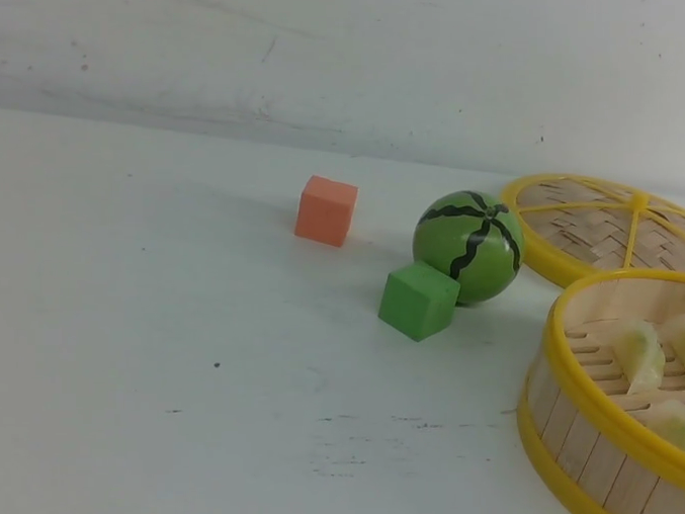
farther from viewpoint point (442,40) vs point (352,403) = Point (442,40)
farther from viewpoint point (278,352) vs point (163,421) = Point (278,352)
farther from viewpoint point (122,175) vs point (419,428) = Point (122,175)
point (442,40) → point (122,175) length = 30.9 cm
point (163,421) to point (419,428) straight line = 13.5 cm
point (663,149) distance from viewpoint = 91.4 cm
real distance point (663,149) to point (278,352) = 55.2 cm
